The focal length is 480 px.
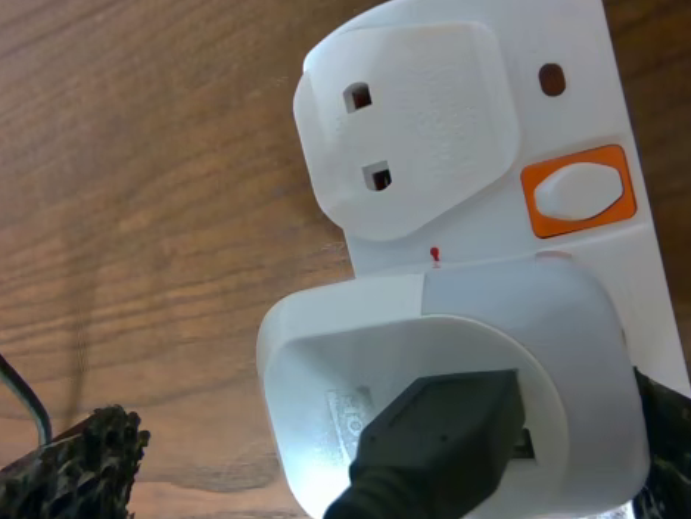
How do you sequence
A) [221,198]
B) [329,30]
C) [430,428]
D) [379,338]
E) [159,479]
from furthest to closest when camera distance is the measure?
[159,479] → [221,198] → [329,30] → [379,338] → [430,428]

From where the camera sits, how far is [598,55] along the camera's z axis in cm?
9.6

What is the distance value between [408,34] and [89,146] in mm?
137

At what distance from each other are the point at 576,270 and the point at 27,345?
0.224 meters

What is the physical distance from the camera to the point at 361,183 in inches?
4.31

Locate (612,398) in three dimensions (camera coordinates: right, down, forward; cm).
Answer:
(4.0, 2.1, 7.0)

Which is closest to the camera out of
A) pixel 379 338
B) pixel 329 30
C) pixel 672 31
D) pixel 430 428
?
pixel 430 428

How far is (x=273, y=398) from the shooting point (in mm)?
93

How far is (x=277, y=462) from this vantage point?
0.167 metres

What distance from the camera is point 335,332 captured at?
0.084 meters

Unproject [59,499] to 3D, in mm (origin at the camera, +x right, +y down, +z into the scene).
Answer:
(-45, 38, 76)

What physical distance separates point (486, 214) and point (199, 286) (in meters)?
0.108

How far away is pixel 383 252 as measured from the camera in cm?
11.2

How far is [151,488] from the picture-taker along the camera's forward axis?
19.2 centimetres

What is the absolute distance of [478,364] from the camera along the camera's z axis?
0.074 meters

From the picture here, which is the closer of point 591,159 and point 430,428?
point 430,428

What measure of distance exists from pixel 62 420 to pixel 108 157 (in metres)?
0.117

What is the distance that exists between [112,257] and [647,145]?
0.179 metres

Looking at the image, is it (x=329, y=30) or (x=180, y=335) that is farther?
(x=180, y=335)

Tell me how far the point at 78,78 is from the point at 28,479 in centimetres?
15.9

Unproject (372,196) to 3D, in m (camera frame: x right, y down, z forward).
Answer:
(0.006, -0.014, 0.109)

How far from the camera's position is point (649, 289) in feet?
0.322
